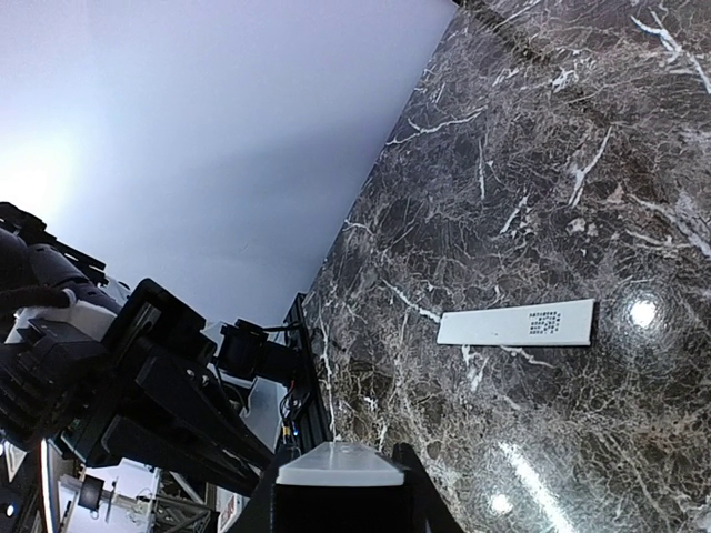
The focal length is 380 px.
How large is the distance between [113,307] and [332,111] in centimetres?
59.7

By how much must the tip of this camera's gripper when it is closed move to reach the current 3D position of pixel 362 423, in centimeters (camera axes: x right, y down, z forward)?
(1.9, 11.5, 29.0)

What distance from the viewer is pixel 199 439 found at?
15.9 centimetres

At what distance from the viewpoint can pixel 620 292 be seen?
0.601 ft

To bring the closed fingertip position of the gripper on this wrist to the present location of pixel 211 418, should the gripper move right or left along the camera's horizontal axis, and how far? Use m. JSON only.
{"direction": "left", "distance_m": 0.059}

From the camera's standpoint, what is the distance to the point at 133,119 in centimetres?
60.4

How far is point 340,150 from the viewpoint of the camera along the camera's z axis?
27.69 inches

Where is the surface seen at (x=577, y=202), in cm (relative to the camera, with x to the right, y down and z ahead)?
(16.7, -4.7, 23.7)

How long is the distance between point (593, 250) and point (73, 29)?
2.869 feet

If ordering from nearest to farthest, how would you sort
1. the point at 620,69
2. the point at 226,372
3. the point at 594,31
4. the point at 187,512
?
the point at 620,69
the point at 594,31
the point at 226,372
the point at 187,512

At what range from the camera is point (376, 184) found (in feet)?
2.07

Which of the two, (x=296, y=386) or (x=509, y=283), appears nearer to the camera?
(x=509, y=283)

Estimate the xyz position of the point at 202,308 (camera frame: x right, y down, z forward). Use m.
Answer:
(-0.302, 0.086, 0.768)

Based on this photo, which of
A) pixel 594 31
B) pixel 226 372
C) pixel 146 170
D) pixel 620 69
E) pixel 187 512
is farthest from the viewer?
pixel 187 512

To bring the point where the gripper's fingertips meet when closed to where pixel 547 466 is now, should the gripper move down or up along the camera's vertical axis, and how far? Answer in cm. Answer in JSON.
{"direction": "down", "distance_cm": 6.5}

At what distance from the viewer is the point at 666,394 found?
0.14 m

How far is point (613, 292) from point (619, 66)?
7.54 inches

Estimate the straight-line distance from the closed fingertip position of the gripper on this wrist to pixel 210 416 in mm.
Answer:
84

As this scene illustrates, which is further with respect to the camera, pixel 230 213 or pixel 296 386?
pixel 230 213

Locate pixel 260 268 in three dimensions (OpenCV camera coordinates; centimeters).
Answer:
(-17.1, 0.1, 76.1)

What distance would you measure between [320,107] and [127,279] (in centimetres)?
52.6

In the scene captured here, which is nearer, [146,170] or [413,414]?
[413,414]

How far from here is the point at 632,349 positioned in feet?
0.54

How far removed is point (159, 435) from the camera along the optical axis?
0.467 feet

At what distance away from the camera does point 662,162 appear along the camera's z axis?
0.17 m

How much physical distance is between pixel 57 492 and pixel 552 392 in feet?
13.08

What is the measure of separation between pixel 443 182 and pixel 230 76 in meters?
0.45
